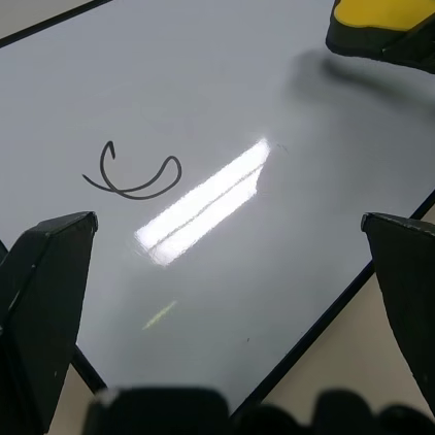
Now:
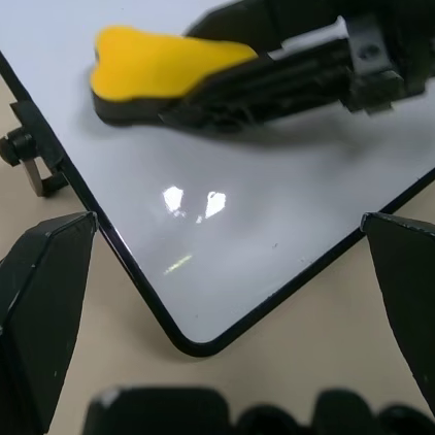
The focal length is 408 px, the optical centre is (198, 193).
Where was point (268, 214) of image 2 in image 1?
[236, 308]
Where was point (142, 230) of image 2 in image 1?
[108, 344]
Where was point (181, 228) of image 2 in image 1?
[149, 336]
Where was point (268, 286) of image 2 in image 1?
[243, 387]
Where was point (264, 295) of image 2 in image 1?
[240, 398]
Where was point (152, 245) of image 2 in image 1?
[119, 360]
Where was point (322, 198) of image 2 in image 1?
[289, 283]
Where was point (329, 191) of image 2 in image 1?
[295, 274]
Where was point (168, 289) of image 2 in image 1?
hidden
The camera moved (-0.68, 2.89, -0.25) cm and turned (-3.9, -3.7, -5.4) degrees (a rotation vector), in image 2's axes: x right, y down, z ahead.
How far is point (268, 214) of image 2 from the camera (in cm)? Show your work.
Match in image 1: (236, 308)
Lens distortion: small
Corrected for the turn = (236, 308) rotated by (3.9, 3.7, 5.4) degrees = (252, 284)
Disparity in y = 284 - 214 = 70 px
Pixels from centre = 284 - 193 = 91 px
Depth = (focal length * move down - pixels from centre * move ahead) / disparity = (408 * 2.89 - 91 * (-0.25)) / 70 = (1179.12 - (-22.75)) / 70 = 1201.87 / 70 = 17.2 cm
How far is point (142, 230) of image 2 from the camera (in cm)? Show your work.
Match in image 1: (108, 344)
Lens distortion: small
Corrected for the turn = (108, 344) rotated by (3.9, 3.7, 5.4) degrees = (125, 304)
Disparity in y = 304 - 230 = 74 px
Pixels from centre = 304 - 193 = 111 px
Depth = (focal length * move down - pixels from centre * move ahead) / disparity = (408 * 2.89 - 111 * (-0.25)) / 74 = (1179.12 - (-27.75)) / 74 = 1206.87 / 74 = 16.3 cm
